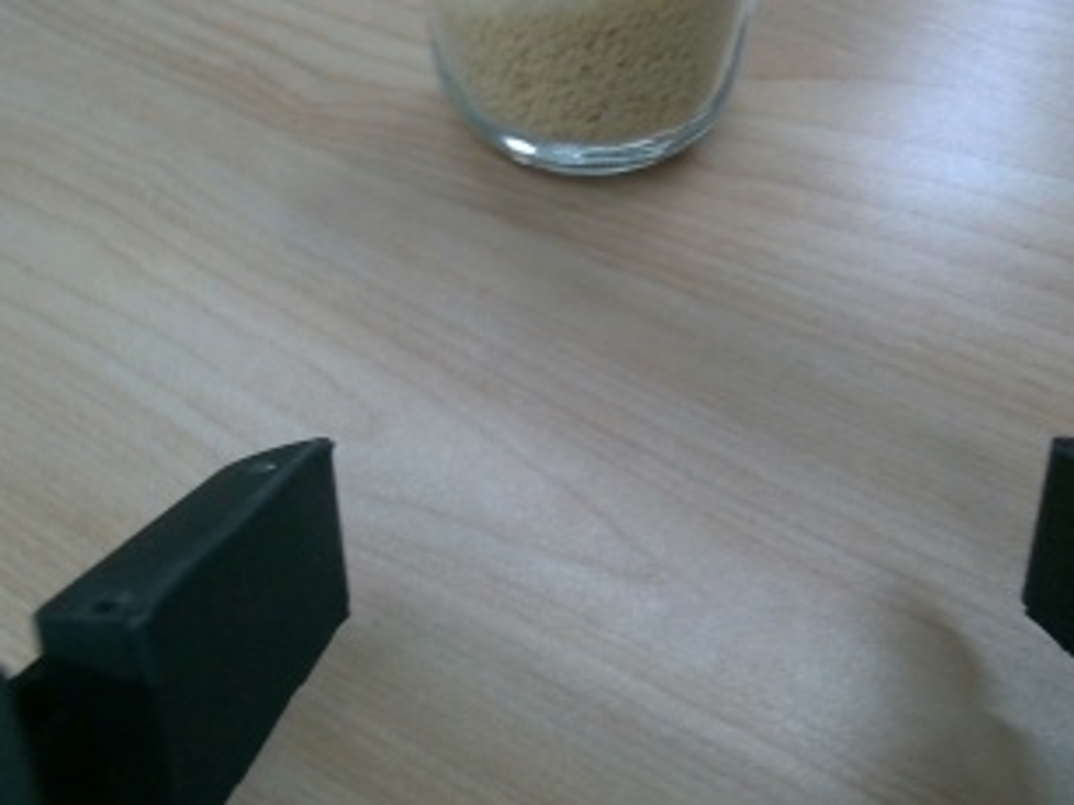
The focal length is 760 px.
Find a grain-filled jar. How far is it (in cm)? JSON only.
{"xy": [582, 78], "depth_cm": 12.4}
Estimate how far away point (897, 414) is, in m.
0.125
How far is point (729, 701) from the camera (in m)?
0.101
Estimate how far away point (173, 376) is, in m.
0.122
